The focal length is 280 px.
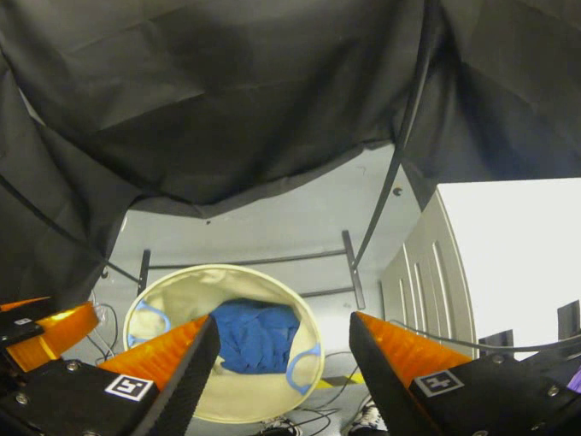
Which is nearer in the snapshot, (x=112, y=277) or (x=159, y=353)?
(x=159, y=353)

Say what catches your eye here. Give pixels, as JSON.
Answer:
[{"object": "blue clothes", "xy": [254, 336]}]

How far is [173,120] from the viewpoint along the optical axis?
956 millimetres

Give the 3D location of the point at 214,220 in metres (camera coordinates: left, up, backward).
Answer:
(0.371, -0.015, -1.310)

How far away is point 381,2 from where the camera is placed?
67.8cm

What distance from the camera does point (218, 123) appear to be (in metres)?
1.027

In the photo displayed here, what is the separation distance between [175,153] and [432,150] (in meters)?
1.296

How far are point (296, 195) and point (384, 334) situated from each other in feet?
4.198

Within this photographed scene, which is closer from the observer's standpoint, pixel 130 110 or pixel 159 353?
pixel 159 353

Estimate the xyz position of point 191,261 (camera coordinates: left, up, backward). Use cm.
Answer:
(44.4, -22.8, -117.1)

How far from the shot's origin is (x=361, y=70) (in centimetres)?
96.5

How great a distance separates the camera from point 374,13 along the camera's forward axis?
0.720 meters

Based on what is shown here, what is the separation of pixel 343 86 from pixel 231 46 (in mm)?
516

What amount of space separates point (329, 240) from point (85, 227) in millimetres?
1180

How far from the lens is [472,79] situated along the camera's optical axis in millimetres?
805

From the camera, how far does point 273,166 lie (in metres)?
1.329

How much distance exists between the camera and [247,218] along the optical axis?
131.2 cm

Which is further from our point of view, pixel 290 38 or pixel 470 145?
pixel 470 145
